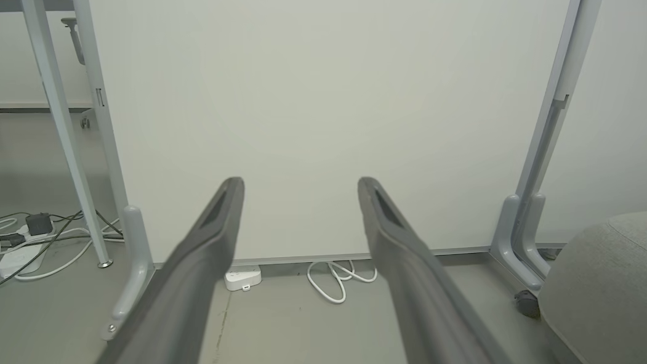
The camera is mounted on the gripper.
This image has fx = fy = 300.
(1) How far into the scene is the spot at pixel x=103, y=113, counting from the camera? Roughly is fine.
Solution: Roughly 58 cm.
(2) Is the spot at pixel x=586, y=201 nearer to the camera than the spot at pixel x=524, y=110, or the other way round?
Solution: The spot at pixel x=524, y=110.
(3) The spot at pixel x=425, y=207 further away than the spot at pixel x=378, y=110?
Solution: Yes.
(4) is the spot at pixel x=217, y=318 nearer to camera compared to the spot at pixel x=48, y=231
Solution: Yes.
